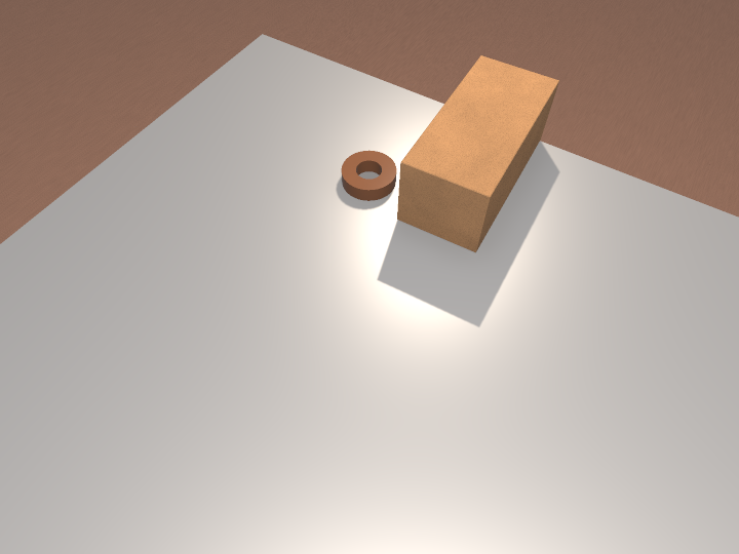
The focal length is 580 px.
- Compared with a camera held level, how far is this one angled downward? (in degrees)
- Around 55 degrees.
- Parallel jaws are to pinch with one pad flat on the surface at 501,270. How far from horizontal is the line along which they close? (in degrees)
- Around 90 degrees.
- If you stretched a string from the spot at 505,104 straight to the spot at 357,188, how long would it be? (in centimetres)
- Around 19.6 cm.
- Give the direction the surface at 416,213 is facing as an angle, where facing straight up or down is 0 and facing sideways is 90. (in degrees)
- Around 90 degrees.
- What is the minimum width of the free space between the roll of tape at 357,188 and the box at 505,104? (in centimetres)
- Around 2.6 cm.
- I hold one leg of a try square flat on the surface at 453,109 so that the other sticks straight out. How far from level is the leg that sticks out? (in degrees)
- Around 90 degrees.
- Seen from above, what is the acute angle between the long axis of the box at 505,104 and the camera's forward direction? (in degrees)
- Around 29 degrees.
